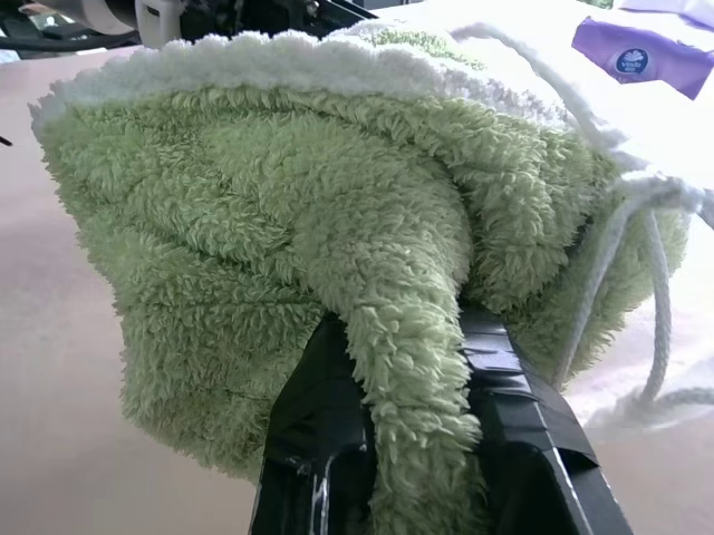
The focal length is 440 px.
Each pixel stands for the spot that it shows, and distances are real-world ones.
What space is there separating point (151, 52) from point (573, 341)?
0.096 m

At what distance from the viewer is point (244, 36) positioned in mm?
75

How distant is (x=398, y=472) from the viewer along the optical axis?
53 millimetres

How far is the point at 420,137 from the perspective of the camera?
7.0 cm

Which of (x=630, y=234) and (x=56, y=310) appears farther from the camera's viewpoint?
(x=56, y=310)

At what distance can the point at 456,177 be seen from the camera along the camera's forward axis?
0.072m

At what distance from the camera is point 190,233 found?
0.258 ft

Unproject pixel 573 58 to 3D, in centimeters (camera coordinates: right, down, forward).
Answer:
(4.6, -4.3, 9.0)

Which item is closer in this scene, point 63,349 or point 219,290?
point 219,290

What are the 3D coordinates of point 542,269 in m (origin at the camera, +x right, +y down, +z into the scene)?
(0.034, 0.000, 0.078)

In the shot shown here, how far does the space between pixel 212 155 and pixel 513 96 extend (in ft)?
0.177

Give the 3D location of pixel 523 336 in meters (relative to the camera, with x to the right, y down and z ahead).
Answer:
(0.033, 0.013, 0.085)

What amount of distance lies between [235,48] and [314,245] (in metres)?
0.037

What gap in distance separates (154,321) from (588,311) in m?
0.081

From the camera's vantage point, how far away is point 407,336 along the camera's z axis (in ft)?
0.185

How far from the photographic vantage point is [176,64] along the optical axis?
0.078 meters

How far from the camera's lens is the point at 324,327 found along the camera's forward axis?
0.226 feet

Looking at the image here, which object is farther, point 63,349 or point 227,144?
point 63,349

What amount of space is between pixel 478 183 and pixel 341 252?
0.082 feet

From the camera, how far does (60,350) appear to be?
0.199 meters

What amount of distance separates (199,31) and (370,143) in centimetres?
11.7
